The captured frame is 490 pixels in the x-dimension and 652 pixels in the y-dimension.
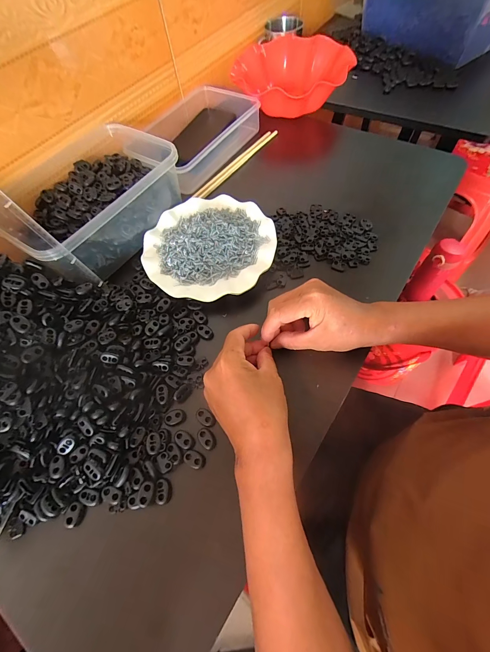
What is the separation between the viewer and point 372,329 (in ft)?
0.964

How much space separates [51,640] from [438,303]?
0.471m

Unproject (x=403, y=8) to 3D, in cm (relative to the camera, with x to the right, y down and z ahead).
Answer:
(33.5, -67.4, 61.3)

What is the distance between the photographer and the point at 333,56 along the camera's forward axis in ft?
1.874

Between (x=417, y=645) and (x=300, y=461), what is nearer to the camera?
(x=417, y=645)

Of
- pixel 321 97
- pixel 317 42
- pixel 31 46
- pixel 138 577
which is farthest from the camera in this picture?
pixel 317 42

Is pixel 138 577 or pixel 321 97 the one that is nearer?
pixel 138 577

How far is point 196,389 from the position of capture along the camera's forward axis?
330 mm

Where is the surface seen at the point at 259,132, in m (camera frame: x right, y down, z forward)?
(0.028, -0.387, 0.580)

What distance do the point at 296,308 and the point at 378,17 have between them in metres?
0.790

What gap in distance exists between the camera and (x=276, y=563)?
0.680 ft

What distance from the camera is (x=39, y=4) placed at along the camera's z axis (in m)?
0.346

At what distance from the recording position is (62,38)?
0.376m

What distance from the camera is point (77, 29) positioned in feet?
1.263

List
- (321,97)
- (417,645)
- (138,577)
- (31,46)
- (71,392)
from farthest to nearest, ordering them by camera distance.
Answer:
(321,97)
(31,46)
(71,392)
(138,577)
(417,645)

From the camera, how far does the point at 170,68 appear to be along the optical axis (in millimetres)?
516

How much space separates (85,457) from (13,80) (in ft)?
1.475

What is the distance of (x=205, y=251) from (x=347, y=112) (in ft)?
1.537

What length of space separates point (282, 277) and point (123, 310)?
0.210 metres

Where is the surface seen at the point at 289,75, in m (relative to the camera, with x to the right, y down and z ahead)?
(0.094, -0.535, 0.616)

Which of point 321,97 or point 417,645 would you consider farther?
point 321,97

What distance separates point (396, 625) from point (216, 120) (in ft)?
2.455

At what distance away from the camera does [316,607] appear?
20.3 centimetres
